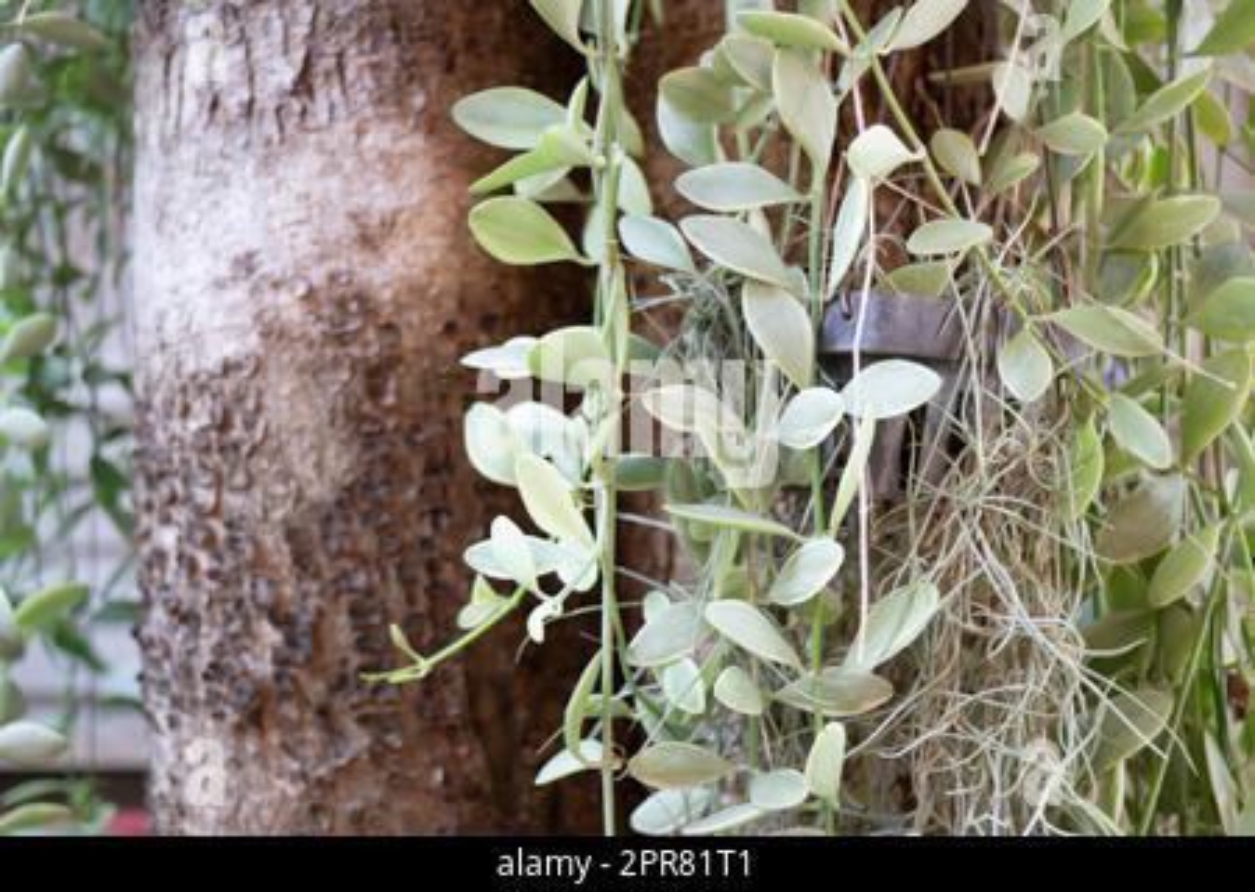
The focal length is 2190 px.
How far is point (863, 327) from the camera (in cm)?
50.3
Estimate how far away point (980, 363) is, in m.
0.530
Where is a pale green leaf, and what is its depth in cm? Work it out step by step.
Pixel: (734, 188)
Endpoints: (676, 185), (801, 196)
Size in the image = √((801 − 676)² + (196 − 185)²) = 125 px
Real size ≈ 2.9 cm
Distance from the camera = focal length × real size / size in the image = 2190 × 2.9 / 125 = 50.8 cm
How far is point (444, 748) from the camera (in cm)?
63.0
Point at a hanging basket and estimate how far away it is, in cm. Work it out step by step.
Pixel: (899, 344)
Endpoints: (885, 294), (902, 494)
Size in the image = √((902 − 885)² + (494 − 294)²) = 201 px
Real size ≈ 4.7 cm
Distance from the camera = focal length × real size / size in the image = 2190 × 4.7 / 201 = 51.2 cm
